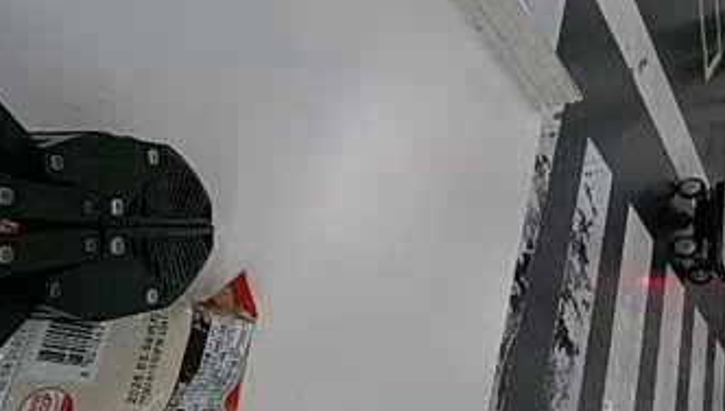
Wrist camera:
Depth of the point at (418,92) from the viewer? Maybe 38 centimetres.
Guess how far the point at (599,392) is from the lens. I'd say 255 centimetres.
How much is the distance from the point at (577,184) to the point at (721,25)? About 494 centimetres.
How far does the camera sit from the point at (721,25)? 570 centimetres.
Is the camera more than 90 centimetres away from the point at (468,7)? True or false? false
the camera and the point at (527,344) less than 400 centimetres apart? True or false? true
